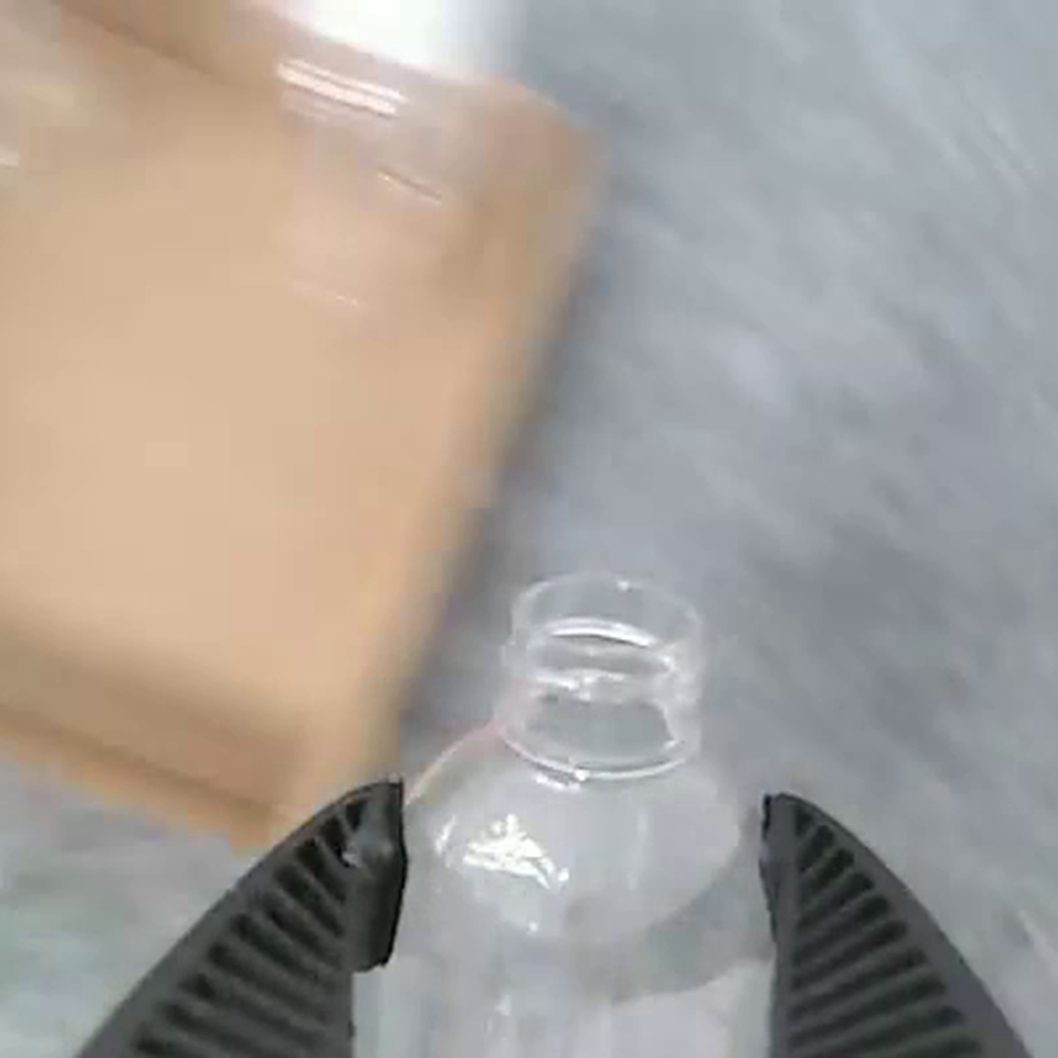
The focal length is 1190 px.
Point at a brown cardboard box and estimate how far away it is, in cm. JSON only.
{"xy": [120, 501], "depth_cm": 27.2}
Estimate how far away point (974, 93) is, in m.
0.319
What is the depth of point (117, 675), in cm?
26.6
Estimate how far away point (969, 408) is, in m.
0.314
